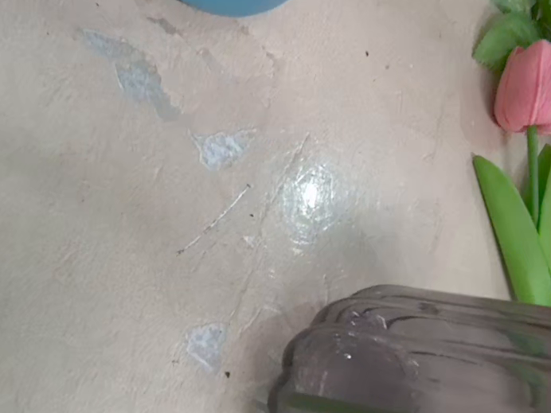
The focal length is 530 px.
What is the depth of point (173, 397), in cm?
18.5
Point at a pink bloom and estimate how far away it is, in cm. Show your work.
Location: (534, 86)
Edge pixels: (533, 125), (538, 41)
Apparent size = sqrt((538 - 533)^2 + (125 - 41)^2) = 84 px
Real size: about 4.0 cm
Distance = focal length * real size / apparent size = 530 * 4.0 / 84 = 25.2 cm
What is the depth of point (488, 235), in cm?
28.2
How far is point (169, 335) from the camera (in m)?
0.186
